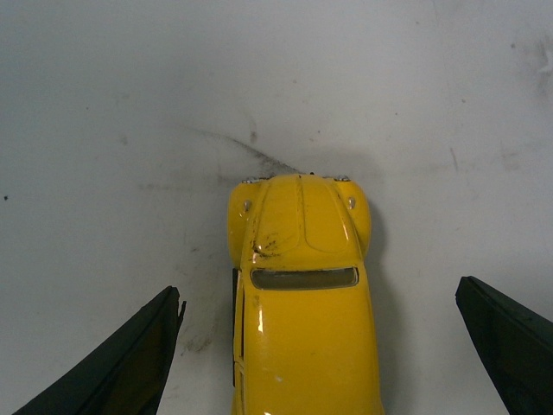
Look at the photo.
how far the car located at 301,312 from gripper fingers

0.4 in

